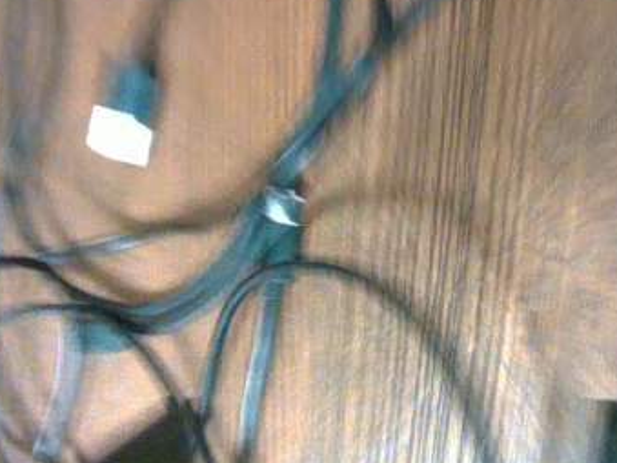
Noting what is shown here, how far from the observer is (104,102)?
0.709 feet

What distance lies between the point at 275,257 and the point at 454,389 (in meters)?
0.06

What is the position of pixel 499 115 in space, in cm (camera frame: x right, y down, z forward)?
(4.1, -2.5, 12.0)

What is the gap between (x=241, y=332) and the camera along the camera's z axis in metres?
0.18

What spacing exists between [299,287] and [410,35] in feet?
0.23

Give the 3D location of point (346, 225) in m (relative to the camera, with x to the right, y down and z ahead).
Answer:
(0.010, -0.002, 0.149)

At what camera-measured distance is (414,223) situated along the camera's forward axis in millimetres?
136

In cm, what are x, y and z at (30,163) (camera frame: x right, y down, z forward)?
(-10.8, -2.7, 25.2)

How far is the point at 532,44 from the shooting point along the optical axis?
0.12 m

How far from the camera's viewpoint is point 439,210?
0.431 feet

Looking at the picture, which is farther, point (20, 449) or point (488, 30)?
point (20, 449)

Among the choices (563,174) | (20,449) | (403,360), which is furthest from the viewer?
(20,449)

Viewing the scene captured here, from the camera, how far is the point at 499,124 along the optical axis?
0.12m

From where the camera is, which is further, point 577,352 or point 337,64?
point 337,64

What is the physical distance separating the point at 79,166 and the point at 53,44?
0.05 metres

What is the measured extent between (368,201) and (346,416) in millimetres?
55

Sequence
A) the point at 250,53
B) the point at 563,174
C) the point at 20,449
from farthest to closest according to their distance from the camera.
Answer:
1. the point at 20,449
2. the point at 250,53
3. the point at 563,174

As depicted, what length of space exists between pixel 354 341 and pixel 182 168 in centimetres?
7.9

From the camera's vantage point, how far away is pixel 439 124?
0.13 meters

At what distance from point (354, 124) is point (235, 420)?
0.309ft

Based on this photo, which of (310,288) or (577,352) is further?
(310,288)

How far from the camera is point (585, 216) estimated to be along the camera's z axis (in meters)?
0.11

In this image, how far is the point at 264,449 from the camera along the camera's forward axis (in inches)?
6.80
